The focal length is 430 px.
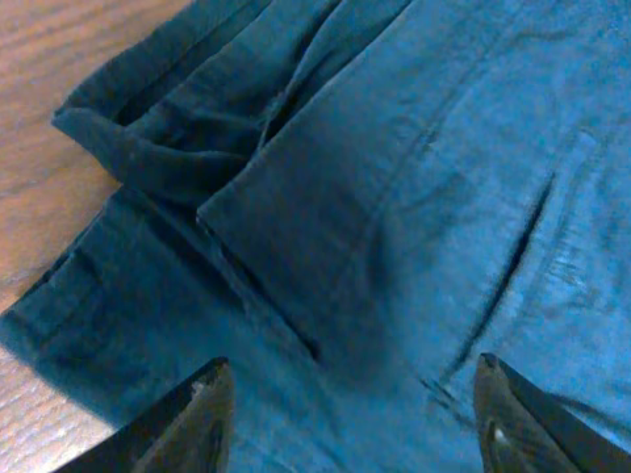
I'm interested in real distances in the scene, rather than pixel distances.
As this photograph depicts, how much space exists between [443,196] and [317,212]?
57mm

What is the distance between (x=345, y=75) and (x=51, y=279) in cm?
13.1

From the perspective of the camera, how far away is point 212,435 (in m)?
0.086

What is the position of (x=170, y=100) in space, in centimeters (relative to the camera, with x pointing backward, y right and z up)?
(-16.0, -5.3, 5.0)

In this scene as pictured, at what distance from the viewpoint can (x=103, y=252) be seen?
5.73 inches

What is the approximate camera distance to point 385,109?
0.597ft

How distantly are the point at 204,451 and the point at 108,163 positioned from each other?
106 mm

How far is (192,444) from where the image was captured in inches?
3.04

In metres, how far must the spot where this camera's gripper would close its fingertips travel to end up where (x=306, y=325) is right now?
0.067

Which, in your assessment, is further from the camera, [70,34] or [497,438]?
[70,34]

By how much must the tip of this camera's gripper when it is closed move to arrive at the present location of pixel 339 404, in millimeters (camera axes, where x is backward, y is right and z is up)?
(-62, 1, -27)

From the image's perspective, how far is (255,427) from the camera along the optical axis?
0.147 meters

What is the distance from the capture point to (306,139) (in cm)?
17.3

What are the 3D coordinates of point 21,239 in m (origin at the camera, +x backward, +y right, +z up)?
(-0.144, -0.094, -0.001)

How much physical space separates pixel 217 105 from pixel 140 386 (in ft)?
0.335

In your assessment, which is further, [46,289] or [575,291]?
[575,291]

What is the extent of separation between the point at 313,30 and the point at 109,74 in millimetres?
81

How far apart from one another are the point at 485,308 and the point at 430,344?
30 millimetres

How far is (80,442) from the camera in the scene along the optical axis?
14.0 cm

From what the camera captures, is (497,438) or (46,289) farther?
(46,289)

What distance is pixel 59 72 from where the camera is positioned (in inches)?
6.12

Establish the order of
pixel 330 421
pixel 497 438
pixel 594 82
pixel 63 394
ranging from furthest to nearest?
1. pixel 594 82
2. pixel 330 421
3. pixel 63 394
4. pixel 497 438

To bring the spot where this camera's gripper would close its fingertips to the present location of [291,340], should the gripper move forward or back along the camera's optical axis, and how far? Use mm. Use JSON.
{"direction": "forward", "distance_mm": 60}

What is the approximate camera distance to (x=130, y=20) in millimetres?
165

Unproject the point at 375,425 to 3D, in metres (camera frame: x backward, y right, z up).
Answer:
(-0.159, 0.023, -0.071)

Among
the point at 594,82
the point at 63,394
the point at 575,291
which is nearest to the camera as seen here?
the point at 63,394

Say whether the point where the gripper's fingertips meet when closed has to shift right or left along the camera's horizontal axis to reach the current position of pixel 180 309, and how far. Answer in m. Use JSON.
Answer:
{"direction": "left", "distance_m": 0.053}
